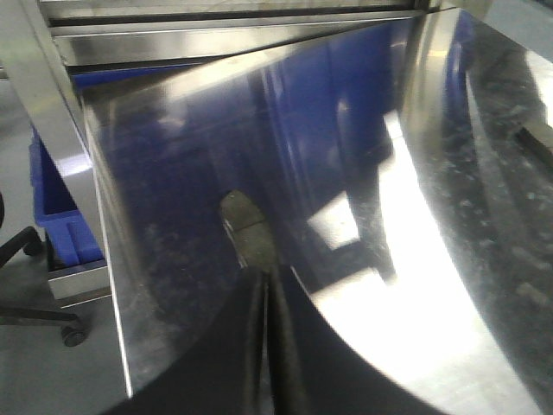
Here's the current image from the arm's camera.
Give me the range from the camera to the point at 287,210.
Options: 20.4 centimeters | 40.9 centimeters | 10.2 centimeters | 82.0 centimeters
40.9 centimeters
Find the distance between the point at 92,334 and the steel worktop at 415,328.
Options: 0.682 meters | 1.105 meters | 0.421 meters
1.105 meters
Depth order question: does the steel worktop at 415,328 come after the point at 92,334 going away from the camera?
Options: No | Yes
No
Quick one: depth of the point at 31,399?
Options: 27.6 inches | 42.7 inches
42.7 inches
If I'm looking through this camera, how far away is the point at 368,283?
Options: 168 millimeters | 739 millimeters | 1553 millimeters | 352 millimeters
352 millimeters
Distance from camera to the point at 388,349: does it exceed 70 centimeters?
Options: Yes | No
No
